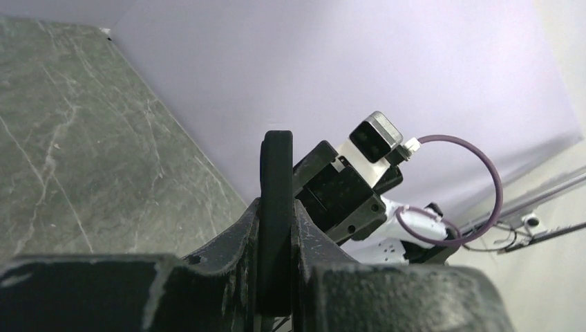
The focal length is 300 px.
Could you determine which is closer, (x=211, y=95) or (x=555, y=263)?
(x=211, y=95)

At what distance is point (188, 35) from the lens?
778 millimetres

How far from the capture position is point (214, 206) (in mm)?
734

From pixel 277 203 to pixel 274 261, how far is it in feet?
0.07

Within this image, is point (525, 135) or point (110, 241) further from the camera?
point (525, 135)

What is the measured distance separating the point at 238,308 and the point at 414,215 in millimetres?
505

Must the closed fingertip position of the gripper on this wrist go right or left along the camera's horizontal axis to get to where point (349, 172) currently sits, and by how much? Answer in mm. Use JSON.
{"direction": "right", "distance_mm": 66}

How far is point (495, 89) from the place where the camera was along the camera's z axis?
30.29 inches

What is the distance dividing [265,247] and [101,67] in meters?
0.75

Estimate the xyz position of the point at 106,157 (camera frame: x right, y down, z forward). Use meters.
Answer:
(-0.342, -0.019, 0.545)

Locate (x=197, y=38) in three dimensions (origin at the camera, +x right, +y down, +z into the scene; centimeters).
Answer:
(-24.7, -33.9, 77.8)

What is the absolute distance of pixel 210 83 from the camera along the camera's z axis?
81.6cm

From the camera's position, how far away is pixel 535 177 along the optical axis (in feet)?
2.82

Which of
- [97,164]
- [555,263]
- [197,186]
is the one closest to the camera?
[97,164]

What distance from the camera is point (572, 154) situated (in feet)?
2.76

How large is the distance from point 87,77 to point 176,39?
0.26 m

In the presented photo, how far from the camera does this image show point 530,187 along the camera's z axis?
86.8 centimetres

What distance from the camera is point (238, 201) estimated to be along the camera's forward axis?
2.746 ft

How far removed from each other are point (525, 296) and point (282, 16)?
133.2cm

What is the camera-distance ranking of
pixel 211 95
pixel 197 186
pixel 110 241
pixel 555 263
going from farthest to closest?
1. pixel 555 263
2. pixel 211 95
3. pixel 197 186
4. pixel 110 241

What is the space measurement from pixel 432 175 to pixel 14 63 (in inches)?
38.09

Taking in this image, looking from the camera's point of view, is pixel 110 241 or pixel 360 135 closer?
pixel 360 135

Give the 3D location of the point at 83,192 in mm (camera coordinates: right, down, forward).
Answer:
(-331, 39, 470)

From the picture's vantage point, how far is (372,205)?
0.31 m

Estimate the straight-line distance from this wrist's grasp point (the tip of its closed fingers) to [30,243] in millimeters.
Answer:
403

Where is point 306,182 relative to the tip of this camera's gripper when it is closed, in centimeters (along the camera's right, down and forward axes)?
(2.0, -0.3, 15.1)

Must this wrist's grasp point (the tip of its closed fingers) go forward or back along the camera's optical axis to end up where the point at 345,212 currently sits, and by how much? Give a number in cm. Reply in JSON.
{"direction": "forward", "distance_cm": 16.5}
